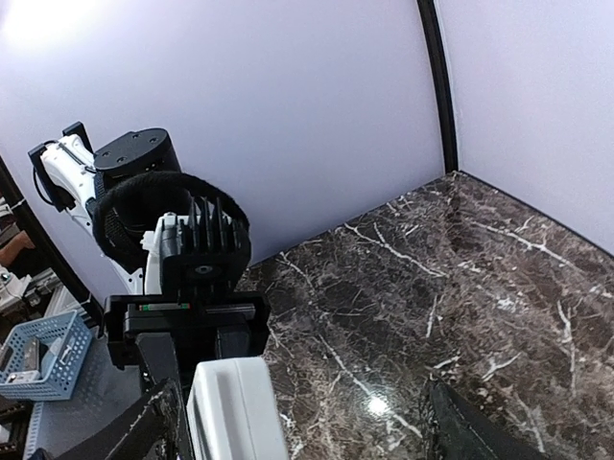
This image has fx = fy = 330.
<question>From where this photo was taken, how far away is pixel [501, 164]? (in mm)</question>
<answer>671 mm.</answer>
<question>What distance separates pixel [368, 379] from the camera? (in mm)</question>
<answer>425 mm.</answer>
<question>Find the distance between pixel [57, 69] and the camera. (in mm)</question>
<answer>452 mm.</answer>
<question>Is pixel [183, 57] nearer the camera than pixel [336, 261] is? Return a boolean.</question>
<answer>True</answer>
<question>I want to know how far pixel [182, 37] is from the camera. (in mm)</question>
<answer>518 mm.</answer>
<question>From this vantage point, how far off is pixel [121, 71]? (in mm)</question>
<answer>505 mm.</answer>
